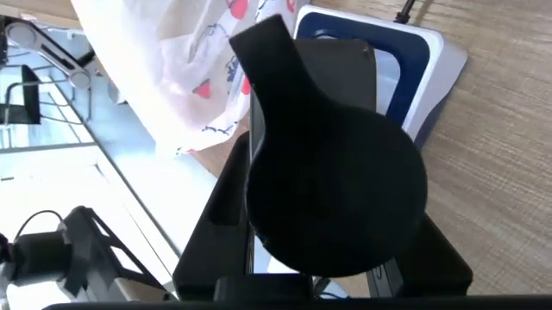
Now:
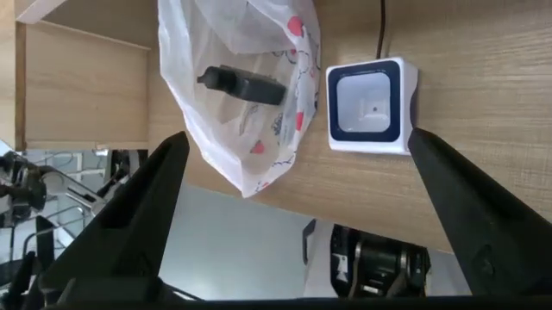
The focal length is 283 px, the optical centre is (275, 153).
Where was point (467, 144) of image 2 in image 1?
[484, 221]
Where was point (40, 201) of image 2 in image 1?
[2, 56]
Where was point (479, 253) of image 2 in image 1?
on the gripper
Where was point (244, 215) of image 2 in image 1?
hidden
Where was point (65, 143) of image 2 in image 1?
out of view
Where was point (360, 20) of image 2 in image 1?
out of view
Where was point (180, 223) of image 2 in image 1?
hidden
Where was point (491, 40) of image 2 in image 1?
out of view
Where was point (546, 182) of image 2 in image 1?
out of view
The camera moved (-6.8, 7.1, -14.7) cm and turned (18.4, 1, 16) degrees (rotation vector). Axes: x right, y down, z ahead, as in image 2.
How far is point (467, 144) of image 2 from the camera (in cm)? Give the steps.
Match in image 1: (484, 221)
Lens distortion: small
Corrected for the turn = (484, 221) rotated by (-18.4, -1, -16) degrees = (522, 256)
Shift in y = 256 - 144 = 112 px
Pixels from centre = 256 - 153 = 103 px
Depth = (focal length × move down - pixels from centre × move ahead) / shift = (283 × 7.1 - 103 × (-14.7)) / 112 = (2009.3 - (-1514.1)) / 112 = 3523.4 / 112 = 31.5 cm
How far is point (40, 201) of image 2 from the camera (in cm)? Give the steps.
Match in image 1: (2, 56)
Lens distortion: small
Corrected for the turn = (2, 56) rotated by (-18.4, -1, -16) degrees = (-7, 227)
Shift in x = -7 - 40 = -47 px
Pixels from centre = -7 - 275 = -282 px
Depth = (focal length × move right - pixels from centre × move ahead) / shift = (283 × (-6.8) - (-282) × (-14.7)) / (-47) = (-1924.4 - 4145.4) / (-47) = -6069.8 / (-47) = 129.1 cm
